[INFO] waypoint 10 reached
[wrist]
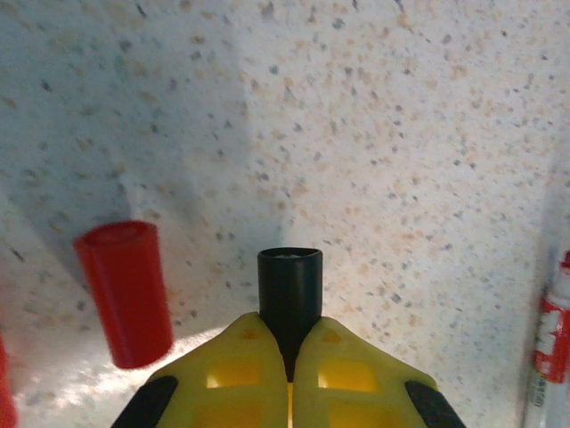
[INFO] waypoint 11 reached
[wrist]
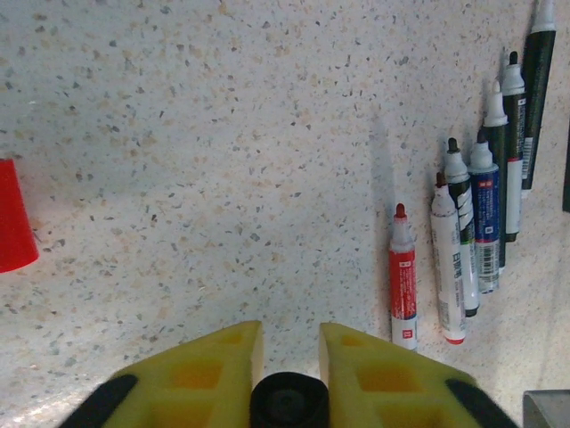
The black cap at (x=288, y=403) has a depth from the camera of 7.3 centimeters.
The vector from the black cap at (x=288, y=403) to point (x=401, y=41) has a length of 17.5 centimeters.
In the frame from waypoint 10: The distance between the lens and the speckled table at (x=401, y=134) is 10.8 centimeters.
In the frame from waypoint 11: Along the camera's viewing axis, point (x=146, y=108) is 12.1 centimeters out.
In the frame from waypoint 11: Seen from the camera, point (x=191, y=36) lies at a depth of 12.3 centimeters.
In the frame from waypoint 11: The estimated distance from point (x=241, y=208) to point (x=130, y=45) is 7.2 centimeters.
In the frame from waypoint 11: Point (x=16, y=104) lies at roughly 10.2 centimeters from the camera.
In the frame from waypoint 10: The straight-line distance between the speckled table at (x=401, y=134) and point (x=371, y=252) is 3.9 centimeters.
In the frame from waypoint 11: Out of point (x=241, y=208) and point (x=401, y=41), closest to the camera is point (x=241, y=208).
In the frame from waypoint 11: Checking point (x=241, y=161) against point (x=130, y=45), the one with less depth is point (x=130, y=45).
